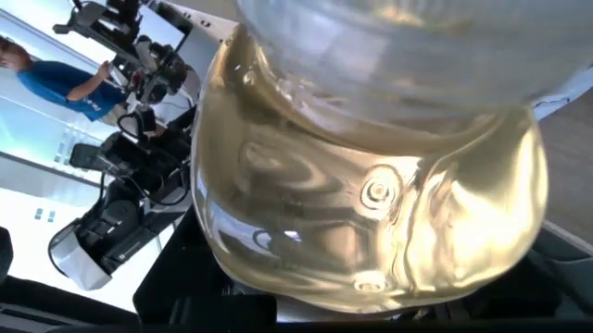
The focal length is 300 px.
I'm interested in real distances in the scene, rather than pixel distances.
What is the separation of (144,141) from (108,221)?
146mm

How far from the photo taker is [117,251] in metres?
0.505

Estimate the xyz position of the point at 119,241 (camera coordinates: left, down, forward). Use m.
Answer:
(0.299, 0.128, 0.504)

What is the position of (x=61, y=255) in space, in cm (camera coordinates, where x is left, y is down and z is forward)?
(37.8, 14.5, 47.8)

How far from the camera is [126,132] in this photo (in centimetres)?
47.9

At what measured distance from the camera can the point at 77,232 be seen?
49.3cm

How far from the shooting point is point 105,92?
1790 mm

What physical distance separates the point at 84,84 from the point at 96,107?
0.146 m

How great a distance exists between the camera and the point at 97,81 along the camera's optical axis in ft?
5.801

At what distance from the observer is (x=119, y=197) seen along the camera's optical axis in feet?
1.592

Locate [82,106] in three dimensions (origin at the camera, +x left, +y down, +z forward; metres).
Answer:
(1.292, -0.364, 1.798)

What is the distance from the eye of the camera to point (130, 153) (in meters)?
0.471

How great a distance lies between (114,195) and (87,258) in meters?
0.115

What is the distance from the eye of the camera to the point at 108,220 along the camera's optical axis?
490mm

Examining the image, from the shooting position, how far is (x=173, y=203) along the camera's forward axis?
0.513 metres
